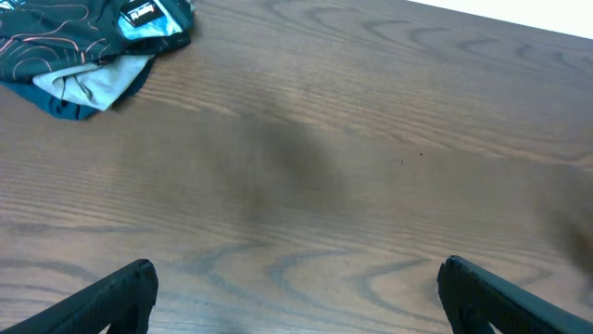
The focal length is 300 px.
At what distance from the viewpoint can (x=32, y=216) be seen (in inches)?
14.02

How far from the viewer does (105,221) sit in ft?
1.20

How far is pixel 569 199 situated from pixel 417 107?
28.8cm

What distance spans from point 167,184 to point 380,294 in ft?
1.02

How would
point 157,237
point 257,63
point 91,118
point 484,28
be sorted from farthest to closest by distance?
point 484,28
point 257,63
point 91,118
point 157,237

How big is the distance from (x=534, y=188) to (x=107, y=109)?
0.67m

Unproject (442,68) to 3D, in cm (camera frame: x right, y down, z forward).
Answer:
(27.1, -18.8, 56.5)

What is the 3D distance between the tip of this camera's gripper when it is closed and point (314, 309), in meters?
0.30

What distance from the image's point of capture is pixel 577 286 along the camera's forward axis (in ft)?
1.41

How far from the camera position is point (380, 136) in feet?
1.57

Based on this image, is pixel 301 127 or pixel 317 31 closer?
pixel 301 127

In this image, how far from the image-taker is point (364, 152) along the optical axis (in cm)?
46.3

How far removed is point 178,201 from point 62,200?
0.451 feet

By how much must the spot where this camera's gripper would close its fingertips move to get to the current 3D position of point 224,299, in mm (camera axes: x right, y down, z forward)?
(-87, 121, 259)

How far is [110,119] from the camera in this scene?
0.42m

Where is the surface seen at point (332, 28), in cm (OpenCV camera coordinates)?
(6.2, -26.1, 56.1)

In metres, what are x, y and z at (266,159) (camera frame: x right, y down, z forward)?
(-0.047, -0.012, 0.434)

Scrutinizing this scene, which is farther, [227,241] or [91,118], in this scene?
[91,118]

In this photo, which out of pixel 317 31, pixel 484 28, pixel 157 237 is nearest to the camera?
pixel 157 237

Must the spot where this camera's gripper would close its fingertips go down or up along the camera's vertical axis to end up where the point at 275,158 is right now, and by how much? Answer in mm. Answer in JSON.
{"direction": "up", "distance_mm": 47}

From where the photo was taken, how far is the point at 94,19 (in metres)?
0.35

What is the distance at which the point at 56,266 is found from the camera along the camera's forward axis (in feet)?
1.11

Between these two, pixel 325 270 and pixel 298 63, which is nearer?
pixel 325 270

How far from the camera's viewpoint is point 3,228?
0.35m

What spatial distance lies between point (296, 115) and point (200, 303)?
291mm

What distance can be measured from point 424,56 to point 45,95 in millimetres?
602

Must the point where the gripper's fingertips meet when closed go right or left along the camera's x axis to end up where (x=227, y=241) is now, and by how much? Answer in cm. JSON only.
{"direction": "left", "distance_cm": 9.0}
